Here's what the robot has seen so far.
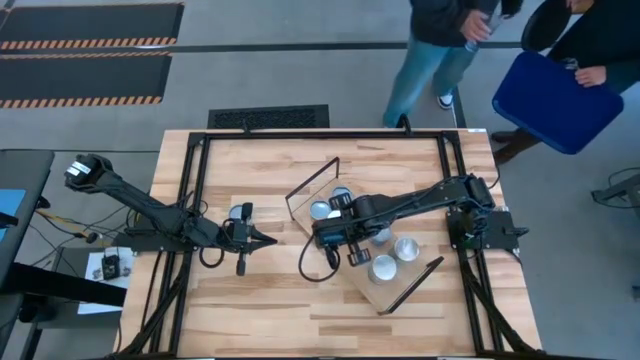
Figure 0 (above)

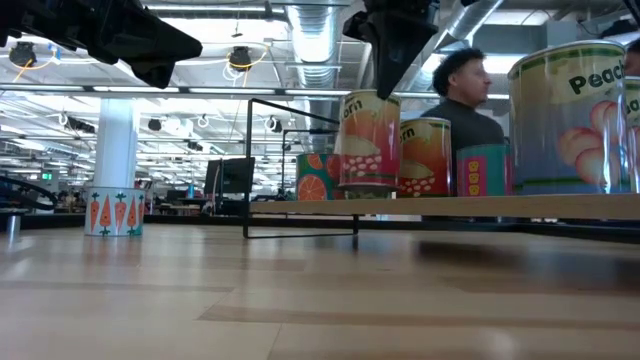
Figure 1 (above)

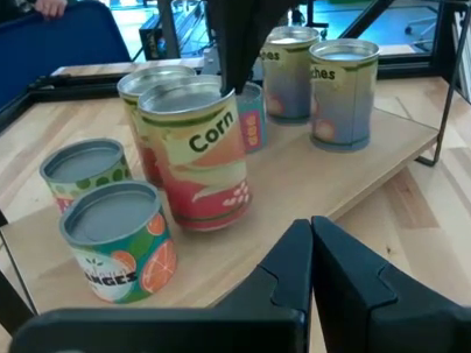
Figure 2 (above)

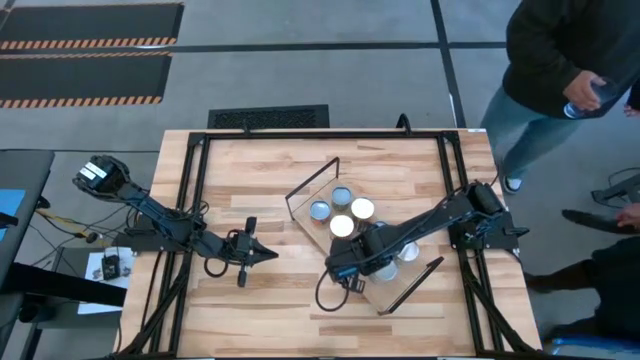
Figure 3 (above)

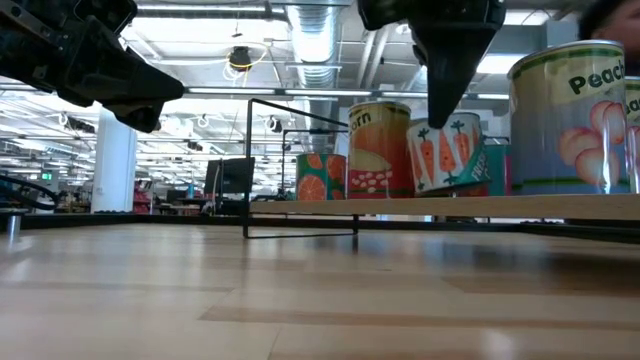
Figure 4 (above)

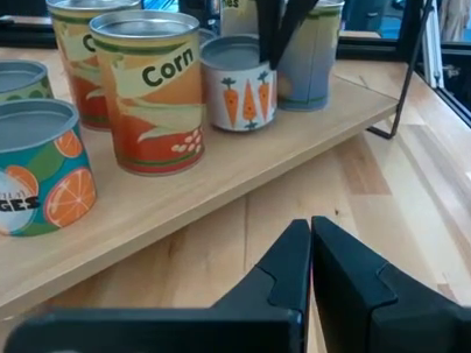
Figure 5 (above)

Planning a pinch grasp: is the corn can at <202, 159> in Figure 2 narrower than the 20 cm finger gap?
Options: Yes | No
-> Yes
